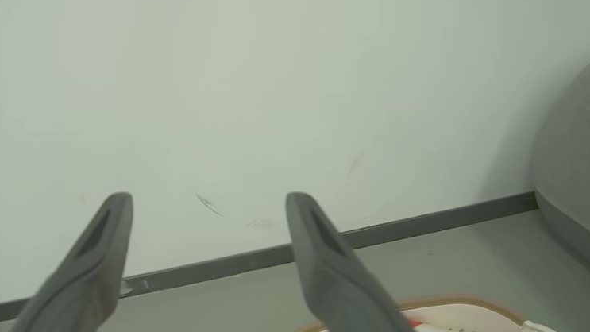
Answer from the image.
3D dist the spot at pixel (x=190, y=202) to the spot at pixel (x=561, y=0) (cm) ... 63.8
more remote of the spot at pixel (x=240, y=58) and the spot at pixel (x=230, y=162) ... spot at pixel (x=230, y=162)
range to the spot at pixel (x=266, y=206) (cm) ... 69.9
depth to the spot at pixel (x=561, y=0) (cm) ... 62.0
depth reading for the spot at pixel (x=2, y=314) (cm) ... 66.7
the spot at pixel (x=150, y=150)–the spot at pixel (x=266, y=206) distance (cm) ... 23.0
the spot at pixel (x=150, y=150) depth (from camera) (cm) ... 58.4
